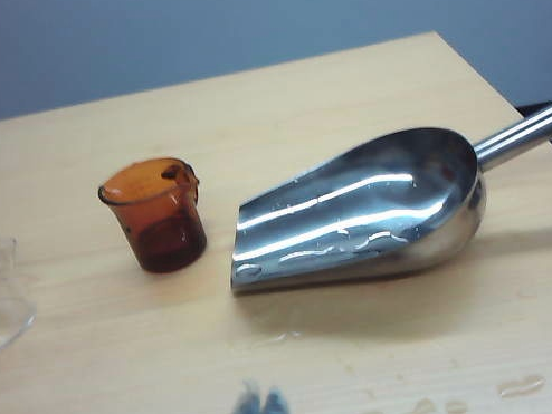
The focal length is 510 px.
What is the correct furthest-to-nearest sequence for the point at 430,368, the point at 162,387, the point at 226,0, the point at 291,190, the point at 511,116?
the point at 226,0, the point at 511,116, the point at 291,190, the point at 162,387, the point at 430,368

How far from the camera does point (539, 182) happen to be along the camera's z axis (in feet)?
1.16

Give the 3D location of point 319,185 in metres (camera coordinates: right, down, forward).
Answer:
(0.031, -0.015, 0.358)

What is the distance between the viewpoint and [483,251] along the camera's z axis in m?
0.31

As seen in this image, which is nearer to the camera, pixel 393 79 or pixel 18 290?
pixel 18 290

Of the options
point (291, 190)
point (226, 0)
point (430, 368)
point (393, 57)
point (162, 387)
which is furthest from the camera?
point (226, 0)

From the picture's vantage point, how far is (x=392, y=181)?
0.34m

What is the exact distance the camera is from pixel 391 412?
0.23m

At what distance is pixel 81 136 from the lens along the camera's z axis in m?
0.61

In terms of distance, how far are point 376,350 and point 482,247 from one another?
10.3cm

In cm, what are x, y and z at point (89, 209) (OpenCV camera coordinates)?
(-16.2, 0.2, 45.9)

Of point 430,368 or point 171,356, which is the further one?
point 171,356

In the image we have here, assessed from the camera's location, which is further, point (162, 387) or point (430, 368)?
point (162, 387)

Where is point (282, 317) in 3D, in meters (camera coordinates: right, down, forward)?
(0.004, 0.065, 0.299)

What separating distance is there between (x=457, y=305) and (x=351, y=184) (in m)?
0.11

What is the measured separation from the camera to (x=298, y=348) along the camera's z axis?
277 millimetres

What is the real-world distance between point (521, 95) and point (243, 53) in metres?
1.07

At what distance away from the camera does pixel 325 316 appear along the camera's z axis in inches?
11.52

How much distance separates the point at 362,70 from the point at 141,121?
27.0 centimetres

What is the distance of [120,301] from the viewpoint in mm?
345

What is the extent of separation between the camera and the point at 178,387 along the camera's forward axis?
0.28 metres

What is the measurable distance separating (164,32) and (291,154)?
4.194 feet

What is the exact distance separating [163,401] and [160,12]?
4.892ft
